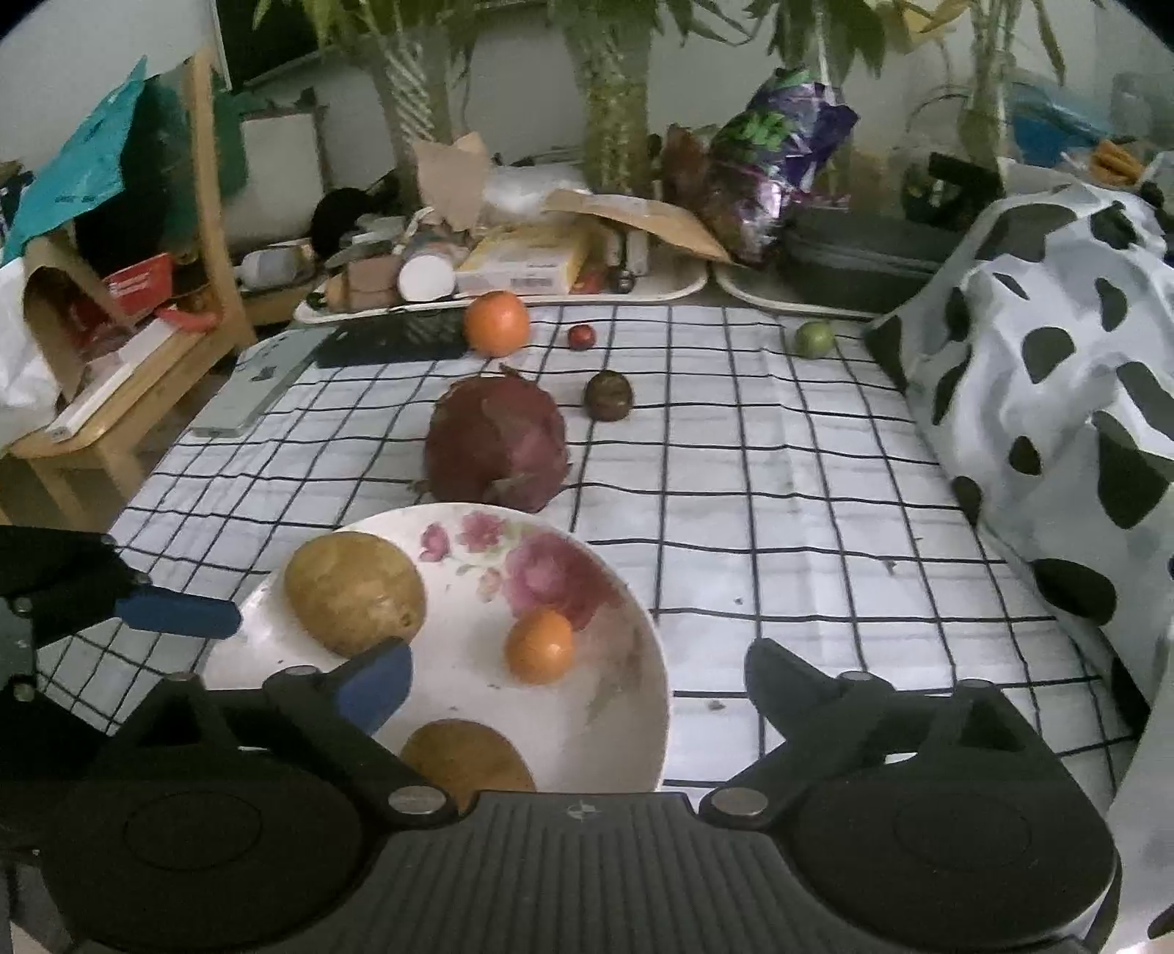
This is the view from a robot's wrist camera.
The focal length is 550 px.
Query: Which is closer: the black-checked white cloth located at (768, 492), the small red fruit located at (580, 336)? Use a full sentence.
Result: From the camera's viewpoint, the closer of the black-checked white cloth located at (768, 492) and the small red fruit located at (580, 336) is the black-checked white cloth.
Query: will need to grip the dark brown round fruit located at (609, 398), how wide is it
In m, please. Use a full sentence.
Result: From the image, the width of the dark brown round fruit located at (609, 398) is estimated at 0.031 meters.
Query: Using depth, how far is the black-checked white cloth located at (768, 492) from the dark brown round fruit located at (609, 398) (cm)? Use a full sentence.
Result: The black-checked white cloth located at (768, 492) and the dark brown round fruit located at (609, 398) sit about 11.3 centimeters from each other.
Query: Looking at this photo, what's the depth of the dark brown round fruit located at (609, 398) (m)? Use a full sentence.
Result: The distance between the lens and the dark brown round fruit located at (609, 398) is 0.334 meters.
